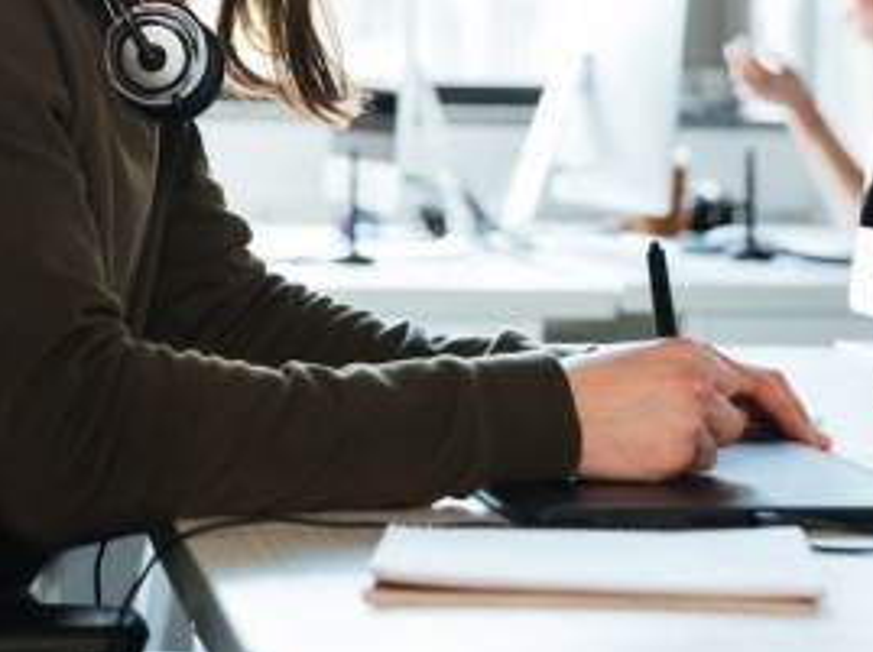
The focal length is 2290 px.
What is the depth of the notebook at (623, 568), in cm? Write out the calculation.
Edges: (368, 565), (820, 571)
Actual size ≈ 21.3 cm
Size in pixels = sqrt((820 - 368)^2 + (571 - 565)^2) = 452 px
Depth = focal length * actual size / size in pixels = 2290 * 21.3 / 452 = 107.9 cm
